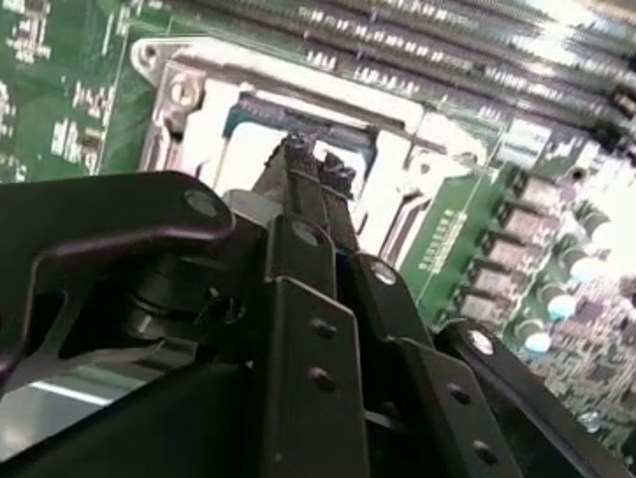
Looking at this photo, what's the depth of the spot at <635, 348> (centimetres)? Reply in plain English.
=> I'd say 23.7 cm.
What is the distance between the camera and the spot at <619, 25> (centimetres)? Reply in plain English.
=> About 18.4 cm from the camera.
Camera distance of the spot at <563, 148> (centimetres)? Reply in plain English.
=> Roughly 20.3 cm.
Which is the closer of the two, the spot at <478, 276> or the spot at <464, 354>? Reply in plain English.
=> The spot at <464, 354> is nearer the lens.
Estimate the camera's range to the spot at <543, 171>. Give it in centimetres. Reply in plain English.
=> Approximately 20.6 cm.
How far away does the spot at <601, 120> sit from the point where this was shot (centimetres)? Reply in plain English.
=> Close to 19.5 cm.
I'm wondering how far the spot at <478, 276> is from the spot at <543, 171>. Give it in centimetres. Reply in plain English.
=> My estimate is 3.6 cm.
